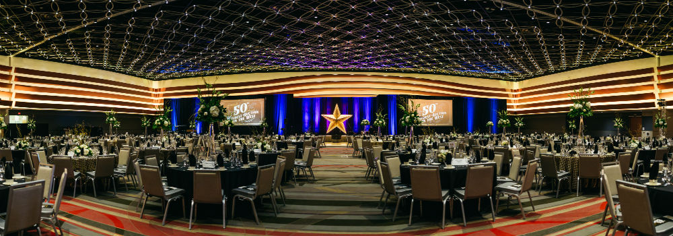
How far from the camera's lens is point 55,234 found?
4.06 meters

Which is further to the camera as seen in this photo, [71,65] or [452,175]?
[71,65]

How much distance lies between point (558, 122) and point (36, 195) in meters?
26.2

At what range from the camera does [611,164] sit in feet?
14.6

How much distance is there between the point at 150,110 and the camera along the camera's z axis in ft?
86.8

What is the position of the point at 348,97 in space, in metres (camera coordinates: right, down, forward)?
(0.70, -1.23, 23.17)

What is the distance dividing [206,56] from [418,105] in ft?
37.7

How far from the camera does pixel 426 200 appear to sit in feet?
15.7

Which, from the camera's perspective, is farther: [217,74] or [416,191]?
[217,74]

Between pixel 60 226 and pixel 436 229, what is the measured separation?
446 centimetres

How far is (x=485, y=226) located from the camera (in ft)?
15.7

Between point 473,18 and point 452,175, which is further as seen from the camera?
point 473,18

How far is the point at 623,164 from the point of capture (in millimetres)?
6504

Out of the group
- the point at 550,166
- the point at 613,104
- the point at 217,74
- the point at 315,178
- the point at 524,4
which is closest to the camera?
the point at 550,166

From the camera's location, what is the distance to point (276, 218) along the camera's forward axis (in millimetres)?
5184

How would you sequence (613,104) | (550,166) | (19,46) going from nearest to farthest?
(550,166)
(19,46)
(613,104)

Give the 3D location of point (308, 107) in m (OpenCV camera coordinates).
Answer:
(-1.69, -0.63, 23.41)

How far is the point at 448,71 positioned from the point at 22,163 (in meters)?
20.8

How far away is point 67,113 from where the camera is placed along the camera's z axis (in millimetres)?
20828

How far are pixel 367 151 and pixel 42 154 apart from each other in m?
6.14

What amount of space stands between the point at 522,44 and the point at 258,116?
49.1 ft

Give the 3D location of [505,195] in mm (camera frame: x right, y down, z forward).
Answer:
(2820, 1300, 6480)

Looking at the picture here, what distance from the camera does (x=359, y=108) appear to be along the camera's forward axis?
76.5 ft
